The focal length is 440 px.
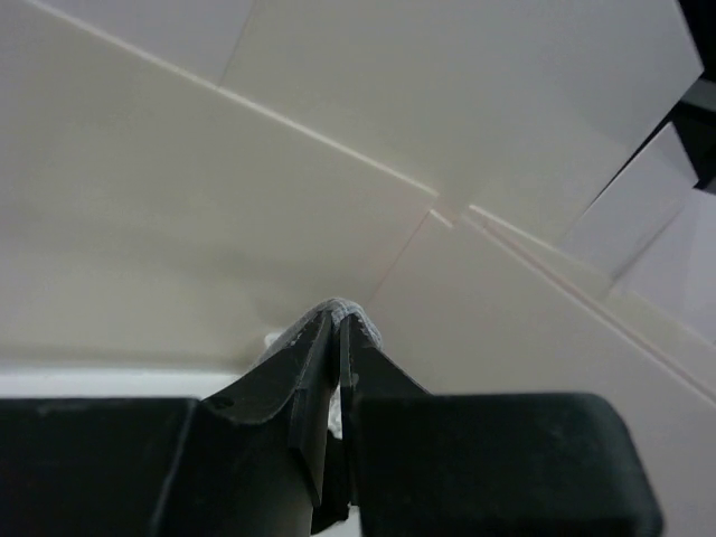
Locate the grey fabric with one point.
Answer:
(338, 305)

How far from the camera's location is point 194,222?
28.71 inches

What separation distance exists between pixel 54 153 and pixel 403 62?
555 millimetres

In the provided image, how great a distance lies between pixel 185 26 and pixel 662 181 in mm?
1632

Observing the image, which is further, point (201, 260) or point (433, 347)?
point (433, 347)

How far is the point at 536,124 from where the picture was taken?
40.05 inches

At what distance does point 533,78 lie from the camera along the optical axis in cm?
92.5

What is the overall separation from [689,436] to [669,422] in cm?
2.9

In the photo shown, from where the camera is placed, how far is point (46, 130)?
548 mm

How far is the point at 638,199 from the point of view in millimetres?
1512

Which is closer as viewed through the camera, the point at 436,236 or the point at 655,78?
the point at 436,236

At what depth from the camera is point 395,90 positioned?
2.542ft

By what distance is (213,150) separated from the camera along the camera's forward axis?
0.673 m

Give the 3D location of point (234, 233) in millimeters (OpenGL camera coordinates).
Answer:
(-207, 74, -782)

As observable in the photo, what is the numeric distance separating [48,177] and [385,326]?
0.728m

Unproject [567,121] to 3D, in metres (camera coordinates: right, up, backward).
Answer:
(0.538, 0.378, -1.066)

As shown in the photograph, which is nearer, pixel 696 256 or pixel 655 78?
pixel 655 78

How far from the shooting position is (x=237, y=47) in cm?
60.8
